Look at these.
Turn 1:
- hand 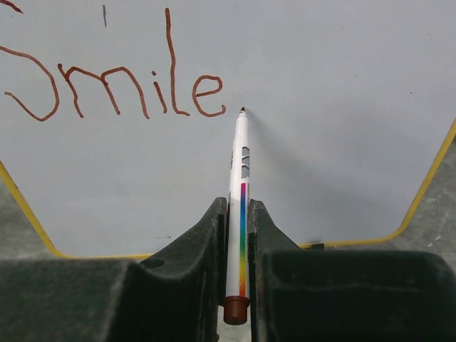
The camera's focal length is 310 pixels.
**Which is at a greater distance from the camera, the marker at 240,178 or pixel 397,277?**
the marker at 240,178

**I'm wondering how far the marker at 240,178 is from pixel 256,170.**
95 millimeters

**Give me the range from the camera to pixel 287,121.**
220 millimeters

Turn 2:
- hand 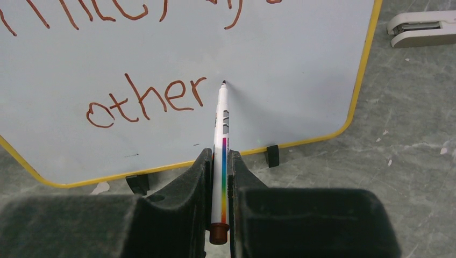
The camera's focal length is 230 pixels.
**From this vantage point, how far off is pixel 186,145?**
247 millimeters

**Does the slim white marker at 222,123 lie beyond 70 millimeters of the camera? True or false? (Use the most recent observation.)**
true

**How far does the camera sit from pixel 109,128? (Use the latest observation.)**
226 millimeters

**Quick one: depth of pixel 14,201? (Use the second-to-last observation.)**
348 millimeters

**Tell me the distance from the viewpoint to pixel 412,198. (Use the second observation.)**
288 millimeters

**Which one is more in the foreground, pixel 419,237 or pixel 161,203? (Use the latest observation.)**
pixel 161,203

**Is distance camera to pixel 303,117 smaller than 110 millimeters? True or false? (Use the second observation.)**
false

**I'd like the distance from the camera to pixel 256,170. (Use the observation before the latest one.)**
248 millimeters

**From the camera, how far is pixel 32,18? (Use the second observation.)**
160 millimeters

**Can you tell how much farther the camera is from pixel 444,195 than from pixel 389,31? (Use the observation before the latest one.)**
182 millimeters

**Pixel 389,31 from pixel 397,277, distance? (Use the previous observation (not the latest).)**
195 millimeters

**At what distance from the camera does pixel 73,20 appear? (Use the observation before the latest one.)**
176 millimeters

